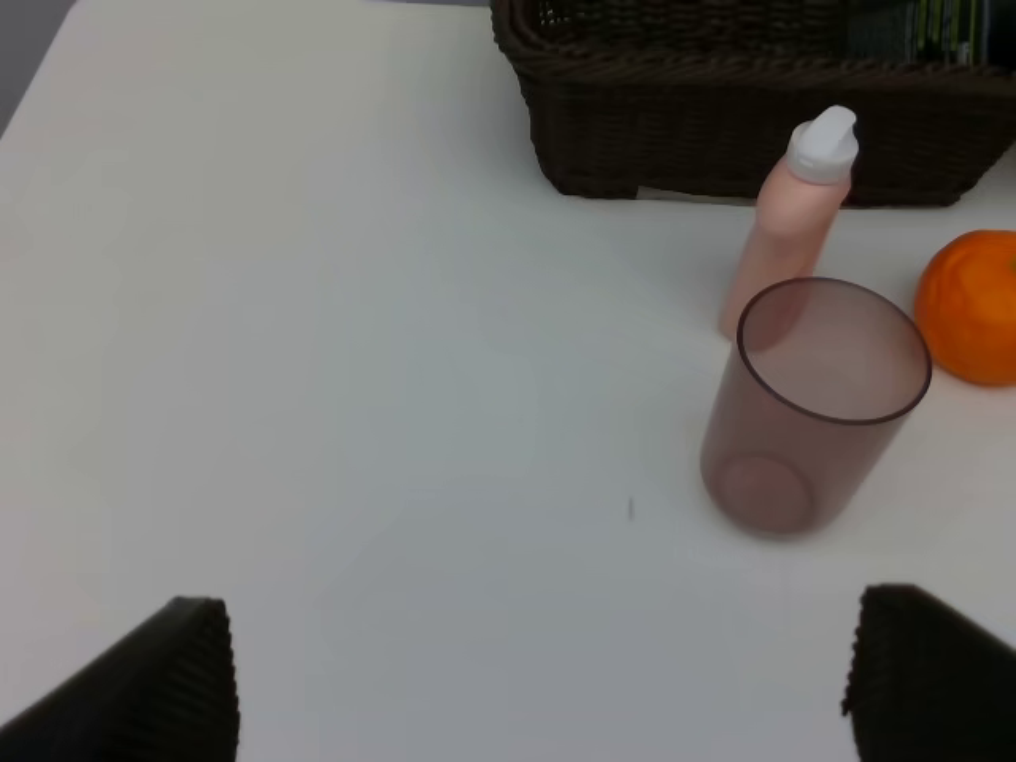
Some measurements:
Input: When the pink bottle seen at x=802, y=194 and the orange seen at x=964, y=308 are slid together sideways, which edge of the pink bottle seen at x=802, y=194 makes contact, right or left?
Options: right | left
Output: right
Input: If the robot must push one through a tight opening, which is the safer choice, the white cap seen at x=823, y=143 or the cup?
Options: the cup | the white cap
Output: the white cap
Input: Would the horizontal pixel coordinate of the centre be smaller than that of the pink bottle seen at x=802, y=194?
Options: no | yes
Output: yes
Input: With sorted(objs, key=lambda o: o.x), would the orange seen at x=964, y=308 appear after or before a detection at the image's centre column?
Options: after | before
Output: after
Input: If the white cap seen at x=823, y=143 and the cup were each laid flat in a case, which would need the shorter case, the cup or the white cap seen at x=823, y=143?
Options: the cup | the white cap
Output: the white cap
